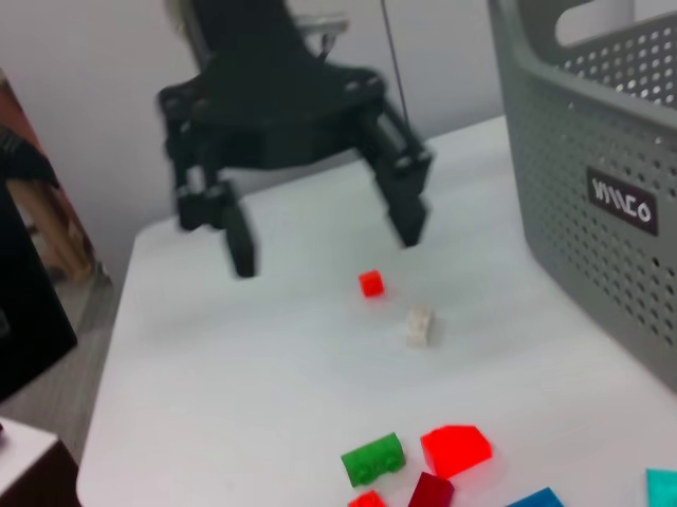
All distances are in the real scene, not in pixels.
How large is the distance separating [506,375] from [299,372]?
0.135 metres

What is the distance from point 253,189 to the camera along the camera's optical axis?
29.92 inches

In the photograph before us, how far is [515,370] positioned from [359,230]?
0.235m

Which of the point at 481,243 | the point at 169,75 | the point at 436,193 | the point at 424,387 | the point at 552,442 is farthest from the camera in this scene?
the point at 169,75

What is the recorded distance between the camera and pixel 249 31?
30.1 centimetres

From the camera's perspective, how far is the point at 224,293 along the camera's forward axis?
21.47 inches

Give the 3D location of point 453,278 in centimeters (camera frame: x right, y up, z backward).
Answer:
(8.1, -1.6, -47.8)

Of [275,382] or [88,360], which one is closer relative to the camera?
[275,382]

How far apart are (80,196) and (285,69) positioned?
1.748 feet

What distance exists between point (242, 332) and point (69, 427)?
4.604 feet

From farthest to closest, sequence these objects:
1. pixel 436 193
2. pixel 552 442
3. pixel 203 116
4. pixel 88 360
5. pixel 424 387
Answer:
pixel 88 360 > pixel 436 193 > pixel 424 387 > pixel 552 442 > pixel 203 116

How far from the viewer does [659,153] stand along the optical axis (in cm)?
27.3

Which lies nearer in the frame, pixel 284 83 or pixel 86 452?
pixel 284 83

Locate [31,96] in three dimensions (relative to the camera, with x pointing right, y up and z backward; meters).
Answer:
(-0.335, 0.172, -0.692)

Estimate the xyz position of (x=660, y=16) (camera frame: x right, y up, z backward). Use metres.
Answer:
(0.228, 0.174, -0.466)

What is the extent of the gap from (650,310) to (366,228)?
0.955 feet

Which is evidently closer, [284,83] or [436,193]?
[284,83]

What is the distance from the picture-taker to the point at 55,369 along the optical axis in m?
1.937

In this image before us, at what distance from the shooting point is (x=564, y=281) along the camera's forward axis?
0.423 metres

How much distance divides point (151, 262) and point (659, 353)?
46.5 cm

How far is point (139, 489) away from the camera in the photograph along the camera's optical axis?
0.372 m

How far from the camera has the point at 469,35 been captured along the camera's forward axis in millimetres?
724

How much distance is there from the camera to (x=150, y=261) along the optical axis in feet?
2.088
